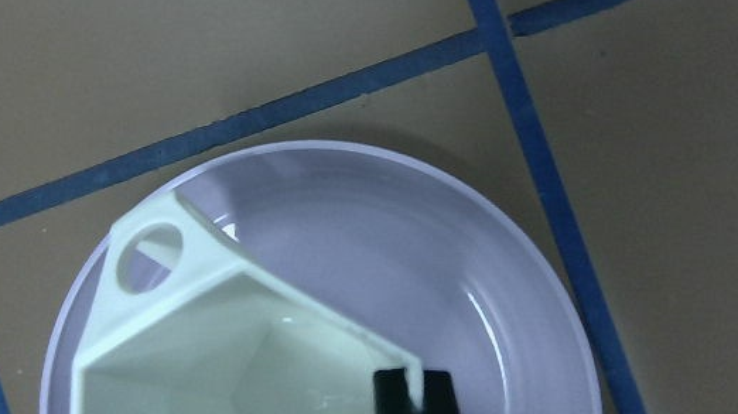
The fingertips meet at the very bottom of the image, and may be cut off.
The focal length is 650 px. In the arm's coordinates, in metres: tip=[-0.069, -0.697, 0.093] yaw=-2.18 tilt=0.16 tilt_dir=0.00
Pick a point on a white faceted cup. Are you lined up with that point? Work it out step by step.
White faceted cup: pixel (209, 392)
Going straight down, the gripper lands at: (423, 326)
Offset right in the picture ≈ -0.066 m
Offset up in the picture ≈ -0.011 m
Picture right, in the arm's axes = (cos(yaw), sin(yaw)) = (cos(-2.18), sin(-2.18)) = (-0.572, -0.820)
Picture up, in the arm's axes = (-sin(yaw), cos(yaw)) = (0.820, -0.572)
Move = offset right × picture right + offset up × picture up = -0.066 × (-0.572, -0.820) + (-0.011) × (0.820, -0.572) = (0.029, 0.060) m
Goal = tip + move = (-0.069, -0.697) + (0.029, 0.060) = (-0.040, -0.637) m
Length of the move = √(0.029² + 0.060²) = 0.067 m
Lined up (within 0.02 m)? 0.067 ≥ 0.02, so no
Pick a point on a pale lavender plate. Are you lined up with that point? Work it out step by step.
Pale lavender plate: pixel (478, 279)
Going straight down, the gripper lands at: (423, 326)
Offset right in the picture ≈ 0.020 m
Offset up in the picture ≈ 0.018 m
Picture right, in the arm's axes = (cos(yaw), sin(yaw)) = (cos(-2.18), sin(-2.18)) = (-0.572, -0.820)
Picture up, in the arm's axes = (-sin(yaw), cos(yaw)) = (0.820, -0.572)
Move = offset right × picture right + offset up × picture up = 0.020 × (-0.572, -0.820) + 0.018 × (0.820, -0.572) = (0.003, -0.027) m
Goal = tip + move = (-0.069, -0.697) + (0.003, -0.027) = (-0.066, -0.724) m
Length of the move = √(0.003² + (-0.027)²) = 0.027 m
Lined up (within 0.02 m)? 0.027 ≥ 0.02, so no
